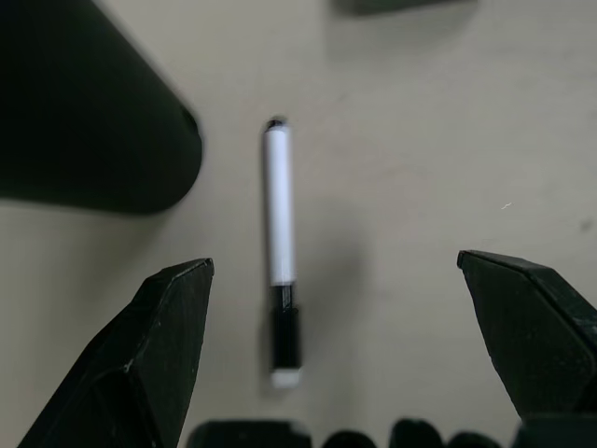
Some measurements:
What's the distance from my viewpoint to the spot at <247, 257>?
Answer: Close to 6.2 in.
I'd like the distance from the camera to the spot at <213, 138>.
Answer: 6.4 in, roughly.
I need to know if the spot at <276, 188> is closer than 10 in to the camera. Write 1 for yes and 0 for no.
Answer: 1
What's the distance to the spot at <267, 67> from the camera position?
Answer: 6.4 in.
